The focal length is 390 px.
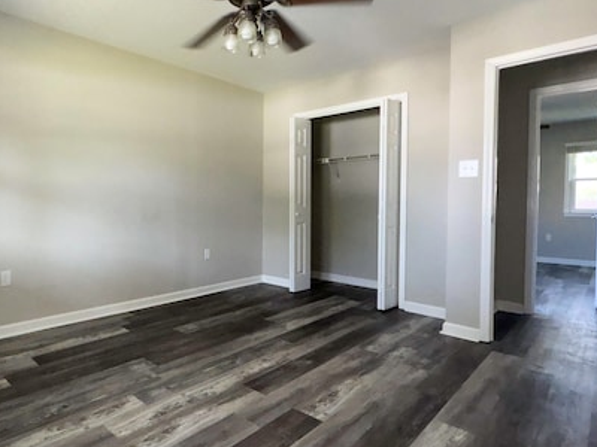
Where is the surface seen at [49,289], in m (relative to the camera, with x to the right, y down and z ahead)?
(-2.15, 0.57, 3.05)

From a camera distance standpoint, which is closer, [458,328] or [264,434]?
[264,434]

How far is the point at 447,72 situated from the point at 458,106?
2.12 feet

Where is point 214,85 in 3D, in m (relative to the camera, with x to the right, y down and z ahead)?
(-1.02, -1.64, 4.45)

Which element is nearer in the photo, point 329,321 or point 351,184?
point 329,321

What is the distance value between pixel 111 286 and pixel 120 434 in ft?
6.63

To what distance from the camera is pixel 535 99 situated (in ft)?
14.2

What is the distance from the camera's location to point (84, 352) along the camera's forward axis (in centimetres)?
264

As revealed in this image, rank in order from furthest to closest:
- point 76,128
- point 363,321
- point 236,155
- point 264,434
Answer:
1. point 236,155
2. point 363,321
3. point 76,128
4. point 264,434

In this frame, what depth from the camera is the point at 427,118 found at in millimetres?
4008

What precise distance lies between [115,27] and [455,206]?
3189mm

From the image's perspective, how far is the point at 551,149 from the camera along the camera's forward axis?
7.89m

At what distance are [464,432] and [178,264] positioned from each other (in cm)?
302

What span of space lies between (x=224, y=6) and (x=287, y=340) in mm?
2602

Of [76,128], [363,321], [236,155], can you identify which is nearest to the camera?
[76,128]

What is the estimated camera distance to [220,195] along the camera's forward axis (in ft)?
15.1

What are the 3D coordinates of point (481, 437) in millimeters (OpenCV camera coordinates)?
(830, 1008, 2048)

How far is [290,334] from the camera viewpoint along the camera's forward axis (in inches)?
129

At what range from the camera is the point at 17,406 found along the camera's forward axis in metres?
1.91

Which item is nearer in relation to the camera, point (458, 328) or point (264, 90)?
point (458, 328)

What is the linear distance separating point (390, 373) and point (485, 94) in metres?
2.22

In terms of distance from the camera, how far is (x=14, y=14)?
2.69 metres

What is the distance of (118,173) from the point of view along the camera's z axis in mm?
3523
